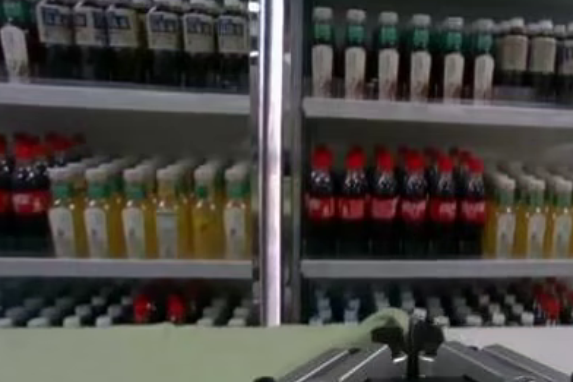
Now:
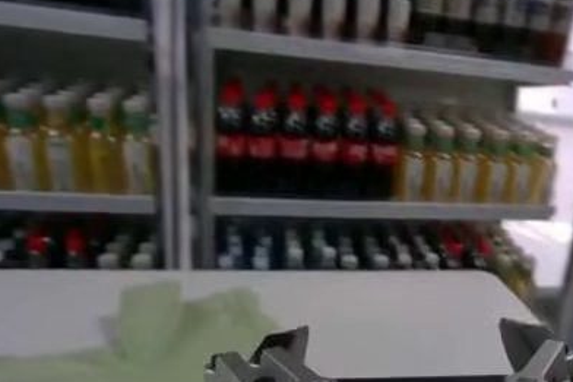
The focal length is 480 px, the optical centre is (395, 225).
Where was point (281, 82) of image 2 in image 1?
[367, 147]
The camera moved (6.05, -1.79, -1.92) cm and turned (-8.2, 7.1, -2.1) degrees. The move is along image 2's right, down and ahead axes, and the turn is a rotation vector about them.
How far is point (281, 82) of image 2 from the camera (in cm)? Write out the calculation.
In image 1: (367, 147)
Lens distortion: small
Corrected for the turn = (367, 147) rotated by (8.2, -7.1, 2.1) degrees = (309, 70)
Disparity in x = 309 - 281 = 28 px
Pixels from centre = 309 - 395 = -86 px
Depth = (focal length * move right - pixels from centre * move ahead) / disparity = (480 * 6.05 - (-86) * (-1.92)) / 28 = (2904 - 165.12) / 28 = 2738.88 / 28 = 97.8 cm
